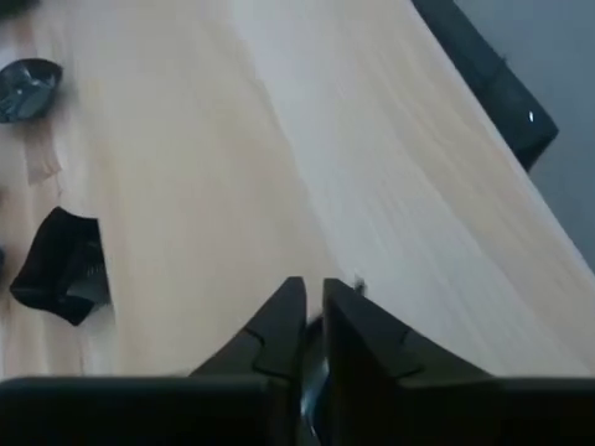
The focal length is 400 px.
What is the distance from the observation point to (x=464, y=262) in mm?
166

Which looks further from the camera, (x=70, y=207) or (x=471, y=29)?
(x=471, y=29)

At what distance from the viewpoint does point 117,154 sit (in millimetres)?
217

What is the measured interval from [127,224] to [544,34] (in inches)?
59.77

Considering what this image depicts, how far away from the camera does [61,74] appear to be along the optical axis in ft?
1.404

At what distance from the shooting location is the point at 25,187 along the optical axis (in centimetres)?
40.9

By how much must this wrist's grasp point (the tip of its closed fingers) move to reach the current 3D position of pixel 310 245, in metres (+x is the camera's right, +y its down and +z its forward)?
(0.001, -0.009, 0.070)

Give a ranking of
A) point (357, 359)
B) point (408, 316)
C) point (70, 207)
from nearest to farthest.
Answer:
point (357, 359) → point (408, 316) → point (70, 207)

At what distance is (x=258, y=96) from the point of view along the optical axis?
212mm

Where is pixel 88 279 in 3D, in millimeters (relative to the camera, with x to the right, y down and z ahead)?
(-191, 52, 355)

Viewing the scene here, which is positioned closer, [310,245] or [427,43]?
[310,245]

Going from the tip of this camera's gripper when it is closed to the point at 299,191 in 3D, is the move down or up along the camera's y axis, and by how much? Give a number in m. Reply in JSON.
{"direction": "up", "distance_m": 0.034}

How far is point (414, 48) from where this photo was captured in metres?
0.204

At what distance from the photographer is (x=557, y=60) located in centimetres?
126.4

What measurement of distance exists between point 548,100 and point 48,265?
53.64 inches

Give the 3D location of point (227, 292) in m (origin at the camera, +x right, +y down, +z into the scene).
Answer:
(-0.031, 0.031, 0.178)

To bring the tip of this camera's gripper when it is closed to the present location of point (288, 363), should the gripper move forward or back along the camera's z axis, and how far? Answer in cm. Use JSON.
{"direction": "back", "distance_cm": 4.8}

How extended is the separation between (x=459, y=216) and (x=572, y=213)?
1150mm

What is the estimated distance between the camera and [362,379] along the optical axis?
74 mm

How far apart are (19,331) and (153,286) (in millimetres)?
263

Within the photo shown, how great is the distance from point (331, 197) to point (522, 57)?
4.553 feet

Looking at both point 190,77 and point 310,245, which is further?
point 190,77

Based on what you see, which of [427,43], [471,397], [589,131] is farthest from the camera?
[589,131]

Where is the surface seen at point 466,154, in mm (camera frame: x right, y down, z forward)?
(74, -30, 181)

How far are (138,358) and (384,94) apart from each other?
0.169 meters

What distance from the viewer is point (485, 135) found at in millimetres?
182

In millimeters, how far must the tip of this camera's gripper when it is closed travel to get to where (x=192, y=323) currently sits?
88
